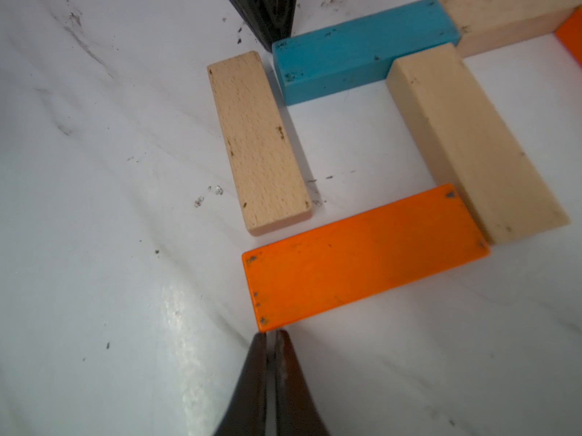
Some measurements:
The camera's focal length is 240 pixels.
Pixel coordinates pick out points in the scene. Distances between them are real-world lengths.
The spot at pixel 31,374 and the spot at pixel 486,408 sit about 178 millimetres from each other.
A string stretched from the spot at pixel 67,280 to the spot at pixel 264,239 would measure 95 millimetres.
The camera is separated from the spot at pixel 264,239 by 111 millimetres.
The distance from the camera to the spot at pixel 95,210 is 116 millimetres.
